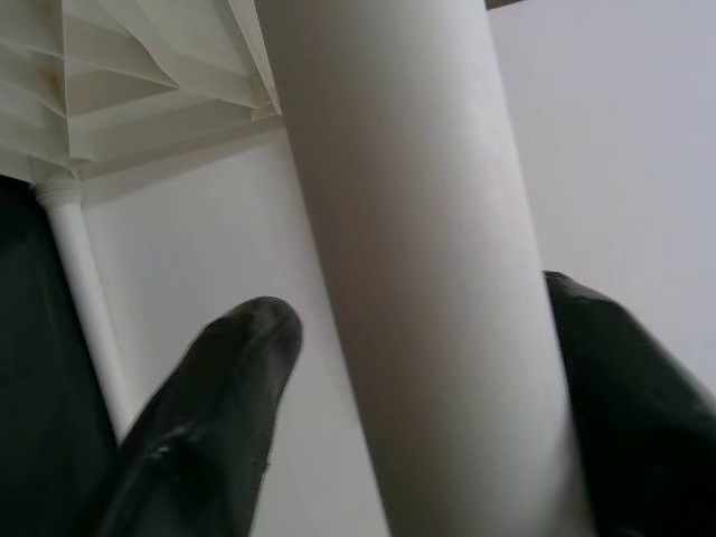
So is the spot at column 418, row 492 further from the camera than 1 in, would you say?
yes
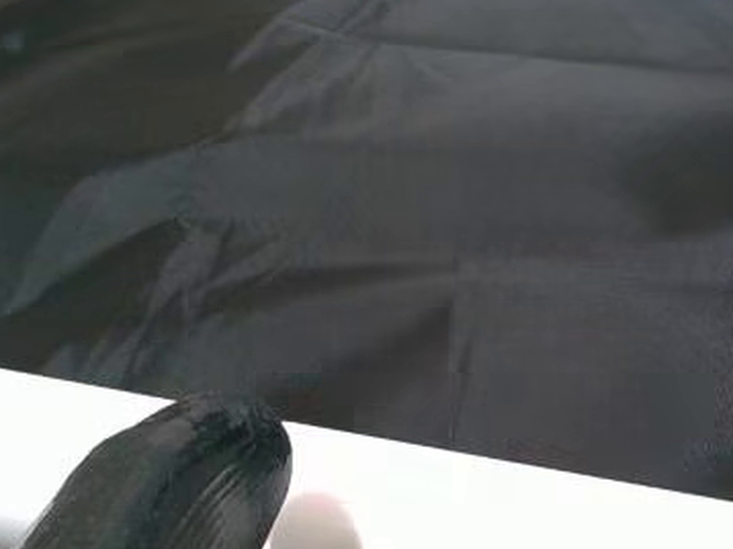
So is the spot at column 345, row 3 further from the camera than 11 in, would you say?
yes
